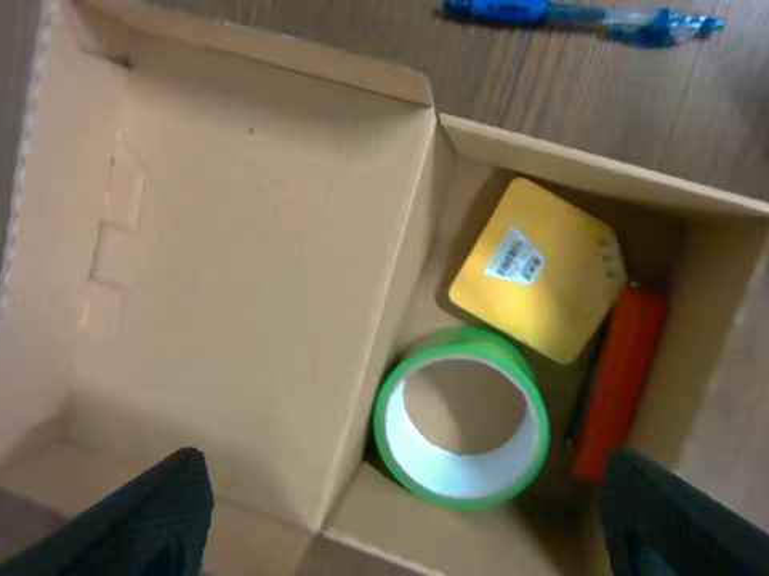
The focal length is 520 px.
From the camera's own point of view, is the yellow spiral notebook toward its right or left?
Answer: right
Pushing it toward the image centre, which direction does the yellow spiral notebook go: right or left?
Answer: left
